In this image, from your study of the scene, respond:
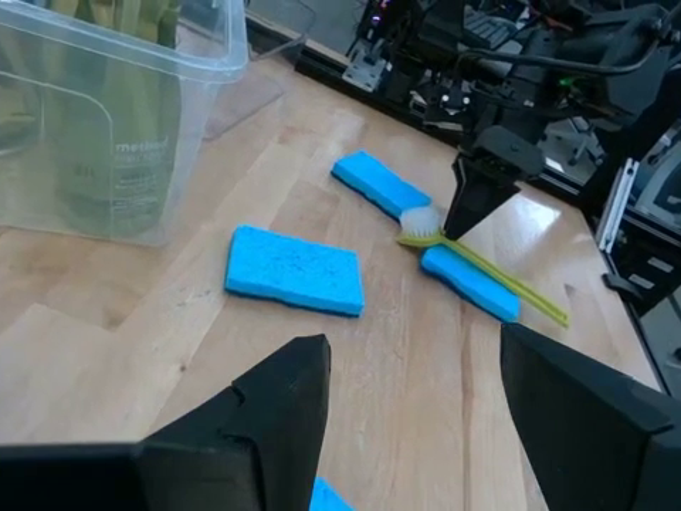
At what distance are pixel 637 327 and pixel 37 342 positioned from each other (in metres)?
0.580

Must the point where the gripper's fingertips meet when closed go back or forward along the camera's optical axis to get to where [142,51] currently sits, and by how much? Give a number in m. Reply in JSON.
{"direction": "forward", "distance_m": 0.118}

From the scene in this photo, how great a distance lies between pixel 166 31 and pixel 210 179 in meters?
0.169

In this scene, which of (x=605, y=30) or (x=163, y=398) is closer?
(x=163, y=398)

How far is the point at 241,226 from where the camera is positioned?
1.208 feet

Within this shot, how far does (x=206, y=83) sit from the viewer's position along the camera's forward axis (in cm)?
25.0

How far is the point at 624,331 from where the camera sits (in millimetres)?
504

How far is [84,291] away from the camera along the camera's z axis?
293 mm

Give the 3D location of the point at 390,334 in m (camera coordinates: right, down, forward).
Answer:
(0.040, 0.062, 0.363)

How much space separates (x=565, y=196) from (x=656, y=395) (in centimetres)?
76.0

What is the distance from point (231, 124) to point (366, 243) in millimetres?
208

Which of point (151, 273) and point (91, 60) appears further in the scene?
point (151, 273)

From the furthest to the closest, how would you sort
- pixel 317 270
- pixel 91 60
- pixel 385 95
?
pixel 385 95 → pixel 317 270 → pixel 91 60

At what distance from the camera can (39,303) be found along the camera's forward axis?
277 mm

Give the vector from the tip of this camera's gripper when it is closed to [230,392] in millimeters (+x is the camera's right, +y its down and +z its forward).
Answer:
(-34, 2, -35)

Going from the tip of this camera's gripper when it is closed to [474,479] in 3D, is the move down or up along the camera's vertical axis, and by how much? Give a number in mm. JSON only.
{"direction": "down", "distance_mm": 124}

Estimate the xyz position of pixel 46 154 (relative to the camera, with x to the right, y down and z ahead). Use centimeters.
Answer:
(-17.0, -5.9, 27.5)

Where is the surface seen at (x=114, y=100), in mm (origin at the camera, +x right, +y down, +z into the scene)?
(-121, -84, 254)

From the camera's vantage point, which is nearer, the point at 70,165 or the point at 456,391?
the point at 70,165

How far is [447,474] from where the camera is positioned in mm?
286

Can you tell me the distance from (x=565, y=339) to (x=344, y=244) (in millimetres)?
243

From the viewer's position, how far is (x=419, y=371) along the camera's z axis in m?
0.343

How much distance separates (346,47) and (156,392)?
27.71 inches

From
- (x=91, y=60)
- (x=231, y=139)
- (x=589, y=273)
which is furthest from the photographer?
(x=589, y=273)

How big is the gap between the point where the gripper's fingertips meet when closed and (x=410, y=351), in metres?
0.256

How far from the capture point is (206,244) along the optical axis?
1.190 feet

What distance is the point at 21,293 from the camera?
27.8 centimetres
